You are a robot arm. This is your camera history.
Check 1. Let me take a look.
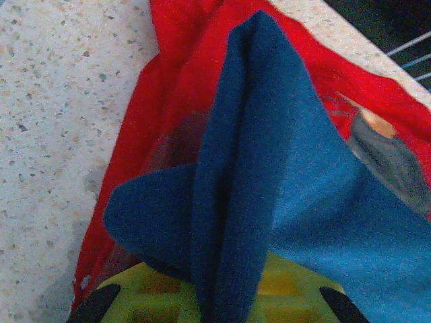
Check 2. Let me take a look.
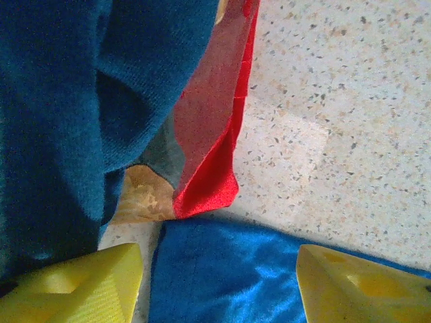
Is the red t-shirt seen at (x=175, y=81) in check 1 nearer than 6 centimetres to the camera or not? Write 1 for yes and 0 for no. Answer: 0
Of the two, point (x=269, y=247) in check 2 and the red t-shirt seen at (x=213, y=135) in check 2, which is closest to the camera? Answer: The red t-shirt seen at (x=213, y=135) in check 2
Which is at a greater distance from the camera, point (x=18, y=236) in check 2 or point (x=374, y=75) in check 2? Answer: Point (x=374, y=75) in check 2
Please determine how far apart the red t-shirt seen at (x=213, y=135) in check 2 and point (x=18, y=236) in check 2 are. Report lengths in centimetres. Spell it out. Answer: Seven centimetres
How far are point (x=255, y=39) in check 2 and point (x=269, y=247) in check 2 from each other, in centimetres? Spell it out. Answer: Eleven centimetres
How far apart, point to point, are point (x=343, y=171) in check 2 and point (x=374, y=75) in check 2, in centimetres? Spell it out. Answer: Six centimetres
